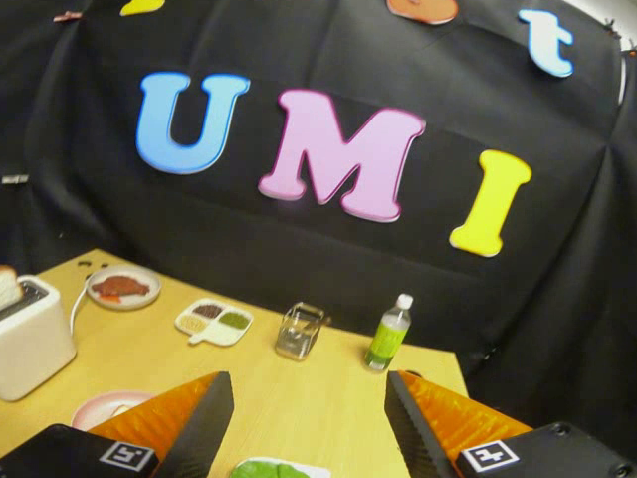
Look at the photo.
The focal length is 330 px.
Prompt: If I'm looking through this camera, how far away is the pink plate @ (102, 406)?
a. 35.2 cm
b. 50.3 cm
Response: a. 35.2 cm

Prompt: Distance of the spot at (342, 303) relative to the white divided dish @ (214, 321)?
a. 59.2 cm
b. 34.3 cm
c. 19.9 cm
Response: b. 34.3 cm

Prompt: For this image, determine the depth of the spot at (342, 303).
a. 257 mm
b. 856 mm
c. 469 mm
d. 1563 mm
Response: b. 856 mm

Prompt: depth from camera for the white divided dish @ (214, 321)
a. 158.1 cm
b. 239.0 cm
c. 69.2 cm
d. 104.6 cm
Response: c. 69.2 cm

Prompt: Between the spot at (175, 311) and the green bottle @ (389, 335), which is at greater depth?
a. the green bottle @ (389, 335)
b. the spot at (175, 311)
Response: b. the spot at (175, 311)

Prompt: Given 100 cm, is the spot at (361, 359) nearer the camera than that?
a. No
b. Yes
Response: b. Yes

